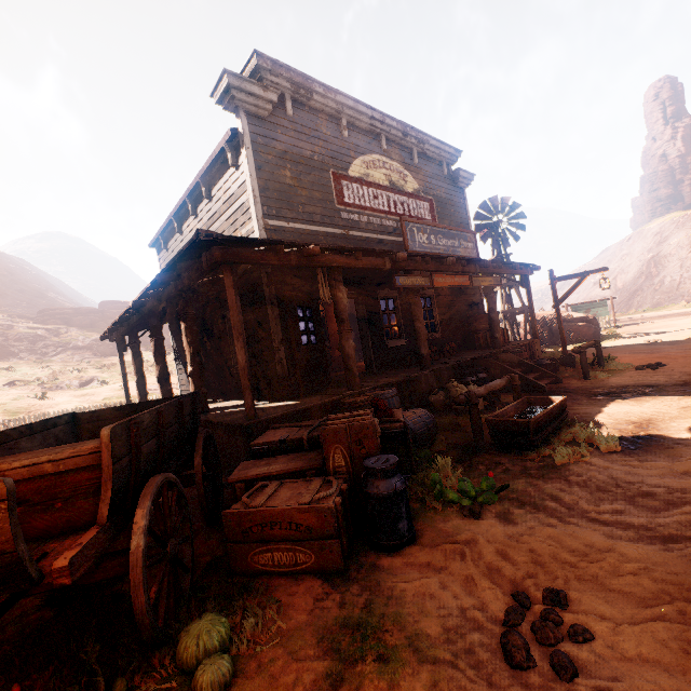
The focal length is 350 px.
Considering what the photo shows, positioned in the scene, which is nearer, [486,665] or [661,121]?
[486,665]

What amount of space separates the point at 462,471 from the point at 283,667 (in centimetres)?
316

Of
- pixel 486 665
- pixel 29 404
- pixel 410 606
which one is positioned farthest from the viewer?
pixel 29 404

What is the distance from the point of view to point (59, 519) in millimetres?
2311

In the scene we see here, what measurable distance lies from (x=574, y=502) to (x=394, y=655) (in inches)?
96.9

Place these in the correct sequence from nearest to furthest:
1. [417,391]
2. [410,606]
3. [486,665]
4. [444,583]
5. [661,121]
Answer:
[486,665] → [410,606] → [444,583] → [417,391] → [661,121]

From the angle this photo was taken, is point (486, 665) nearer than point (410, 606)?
Yes

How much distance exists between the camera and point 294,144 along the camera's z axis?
8812 millimetres

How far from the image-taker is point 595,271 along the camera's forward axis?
11211 mm

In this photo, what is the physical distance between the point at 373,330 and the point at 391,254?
2.79m

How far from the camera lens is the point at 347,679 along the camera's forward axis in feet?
6.55

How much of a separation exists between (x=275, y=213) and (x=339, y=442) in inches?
251

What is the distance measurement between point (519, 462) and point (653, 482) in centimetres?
135

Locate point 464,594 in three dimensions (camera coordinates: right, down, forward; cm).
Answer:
(87, 181, 251)

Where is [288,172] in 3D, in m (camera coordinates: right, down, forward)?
(-1.41, -4.32, 8.61)

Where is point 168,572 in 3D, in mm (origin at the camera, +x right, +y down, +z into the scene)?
(-1320, 1700, 2584)

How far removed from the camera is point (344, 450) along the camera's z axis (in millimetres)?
3684

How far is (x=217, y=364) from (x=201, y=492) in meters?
7.23

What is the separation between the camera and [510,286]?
748 inches

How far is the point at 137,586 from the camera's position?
2.14 metres

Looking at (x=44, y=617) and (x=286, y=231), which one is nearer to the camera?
(x=44, y=617)

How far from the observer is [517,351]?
1020cm

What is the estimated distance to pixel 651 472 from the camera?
3.80 meters
